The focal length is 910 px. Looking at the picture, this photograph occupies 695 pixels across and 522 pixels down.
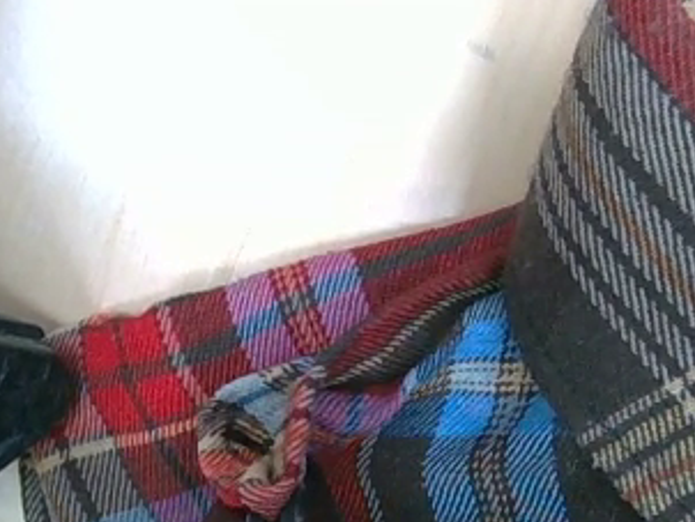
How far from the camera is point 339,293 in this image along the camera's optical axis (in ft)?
0.482

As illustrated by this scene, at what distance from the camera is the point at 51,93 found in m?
0.152

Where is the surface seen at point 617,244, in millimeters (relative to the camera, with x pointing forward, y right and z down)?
(120, 35, -2)

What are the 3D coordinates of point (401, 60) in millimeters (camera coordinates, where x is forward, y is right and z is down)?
(153, 9, -32)

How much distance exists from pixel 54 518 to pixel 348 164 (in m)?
0.079

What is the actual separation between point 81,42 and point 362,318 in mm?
64

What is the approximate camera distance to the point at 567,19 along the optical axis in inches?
6.01

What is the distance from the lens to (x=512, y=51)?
0.502ft

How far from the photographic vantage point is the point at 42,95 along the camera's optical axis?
0.498 feet

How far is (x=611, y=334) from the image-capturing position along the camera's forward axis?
0.121m

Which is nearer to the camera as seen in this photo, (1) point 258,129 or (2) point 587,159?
(2) point 587,159

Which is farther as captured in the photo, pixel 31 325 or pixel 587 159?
pixel 31 325

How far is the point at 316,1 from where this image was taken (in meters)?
0.151

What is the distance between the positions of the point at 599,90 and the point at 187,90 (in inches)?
2.62

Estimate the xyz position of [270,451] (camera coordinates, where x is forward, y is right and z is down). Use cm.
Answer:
(13.6, -1.2, 2.9)

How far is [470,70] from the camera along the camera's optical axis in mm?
153

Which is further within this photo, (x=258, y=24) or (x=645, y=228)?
(x=258, y=24)

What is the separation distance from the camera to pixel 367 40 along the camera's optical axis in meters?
0.152

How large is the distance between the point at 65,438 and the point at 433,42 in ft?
0.297

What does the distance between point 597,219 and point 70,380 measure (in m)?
0.089
